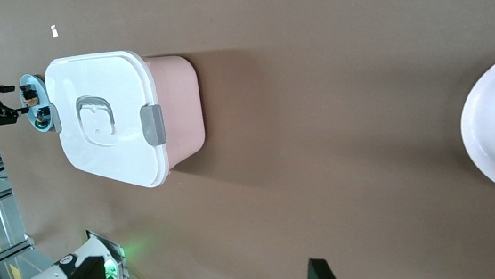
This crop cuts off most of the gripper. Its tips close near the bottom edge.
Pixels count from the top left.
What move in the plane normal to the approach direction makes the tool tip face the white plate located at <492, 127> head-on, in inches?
12.8 in to the right / 1.9 in up
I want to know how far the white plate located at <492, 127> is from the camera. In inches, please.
16.1 in
